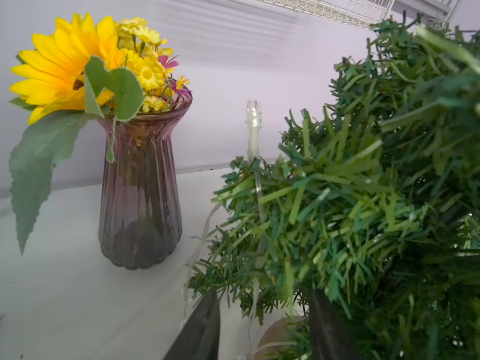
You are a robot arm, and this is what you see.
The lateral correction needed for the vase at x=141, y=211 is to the left.
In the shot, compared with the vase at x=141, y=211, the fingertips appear lower.
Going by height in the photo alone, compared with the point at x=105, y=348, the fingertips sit higher.
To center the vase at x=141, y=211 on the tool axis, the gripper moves 14.3 cm left and 8.3 cm down.
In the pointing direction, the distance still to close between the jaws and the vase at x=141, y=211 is 16.2 cm.
